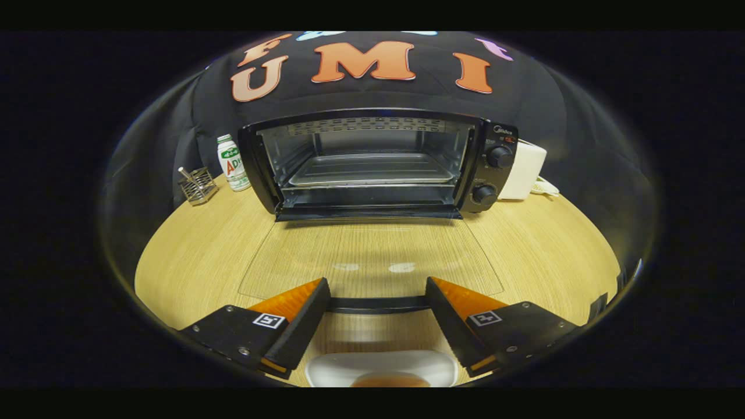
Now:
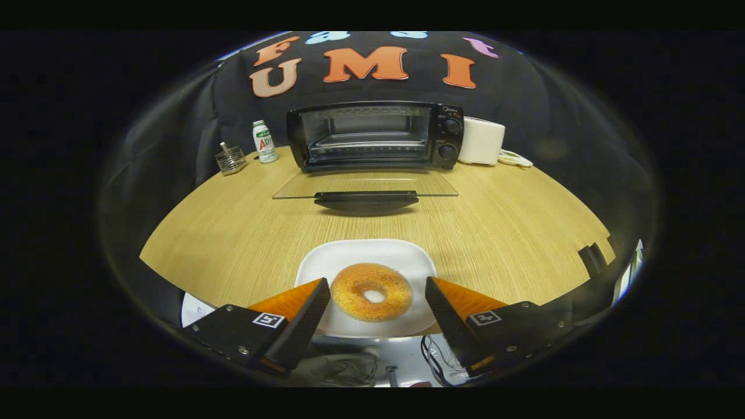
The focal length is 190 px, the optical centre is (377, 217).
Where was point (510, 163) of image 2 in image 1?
[538, 192]
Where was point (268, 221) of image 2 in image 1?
hidden
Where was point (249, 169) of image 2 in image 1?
[220, 198]
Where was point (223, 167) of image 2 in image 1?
[189, 196]
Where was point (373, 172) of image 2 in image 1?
[376, 222]
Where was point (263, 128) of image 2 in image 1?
[229, 145]
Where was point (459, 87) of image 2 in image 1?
[474, 91]
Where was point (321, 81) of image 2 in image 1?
[309, 81]
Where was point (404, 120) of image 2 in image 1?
[414, 134]
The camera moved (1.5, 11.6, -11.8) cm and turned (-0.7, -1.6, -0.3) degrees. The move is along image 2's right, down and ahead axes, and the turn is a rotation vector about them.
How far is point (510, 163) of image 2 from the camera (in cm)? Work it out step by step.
Same point in image 1: (538, 192)
Lens distortion: too large to triangulate
Estimated depth ≈ 44.1 cm
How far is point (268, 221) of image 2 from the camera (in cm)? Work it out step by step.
Same point in image 1: hidden, so can't triangulate
Estimated depth ≈ 28.1 cm
